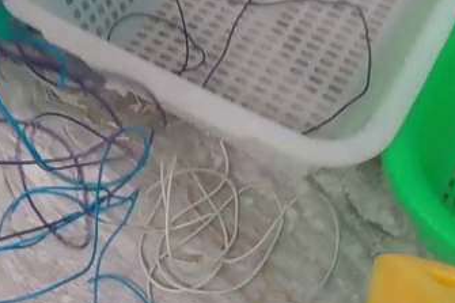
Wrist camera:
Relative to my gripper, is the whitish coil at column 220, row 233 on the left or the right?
Right.
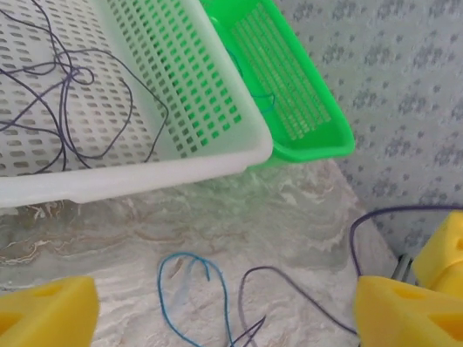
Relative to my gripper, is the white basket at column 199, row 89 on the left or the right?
Left.
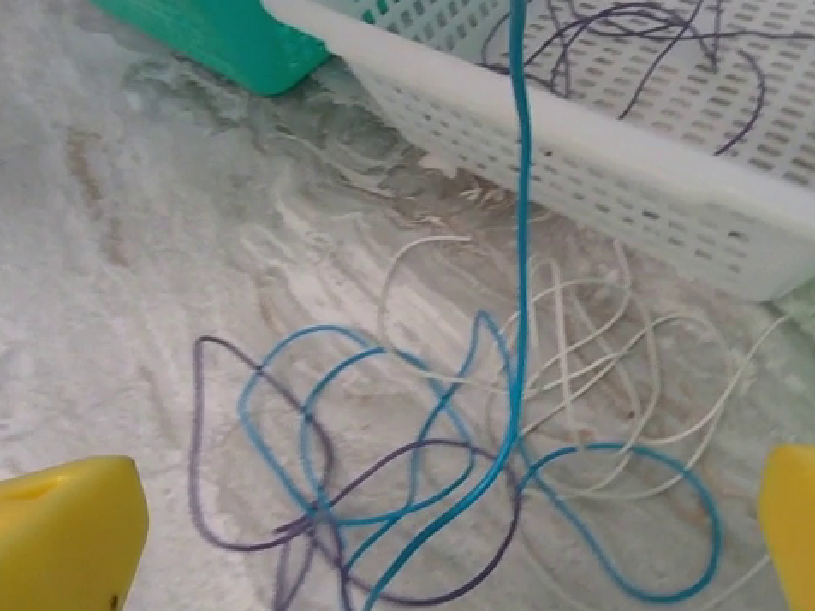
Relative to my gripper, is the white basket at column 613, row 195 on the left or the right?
Right.
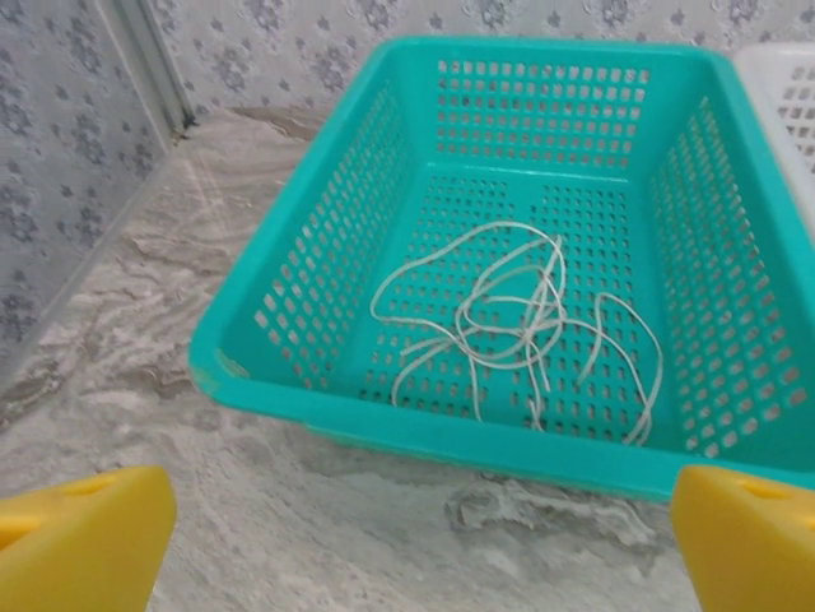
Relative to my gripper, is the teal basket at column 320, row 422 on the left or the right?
Left.
